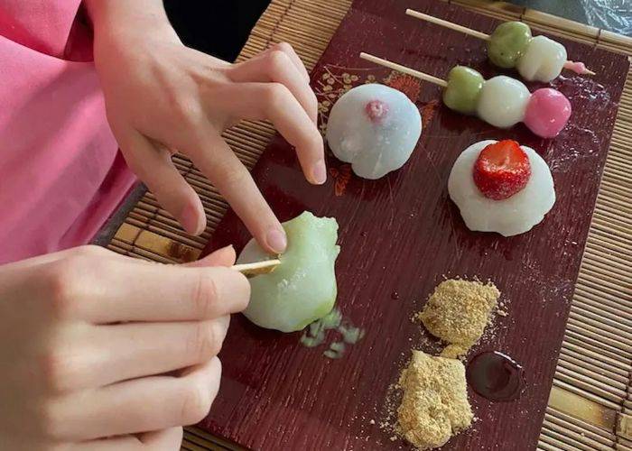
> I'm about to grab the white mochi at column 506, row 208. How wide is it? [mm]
57
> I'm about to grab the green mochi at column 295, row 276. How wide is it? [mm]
51
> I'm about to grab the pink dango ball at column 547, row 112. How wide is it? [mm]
27
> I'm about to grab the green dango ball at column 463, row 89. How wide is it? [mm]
26
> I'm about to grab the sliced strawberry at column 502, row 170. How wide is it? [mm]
30
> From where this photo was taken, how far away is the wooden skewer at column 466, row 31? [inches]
24.7
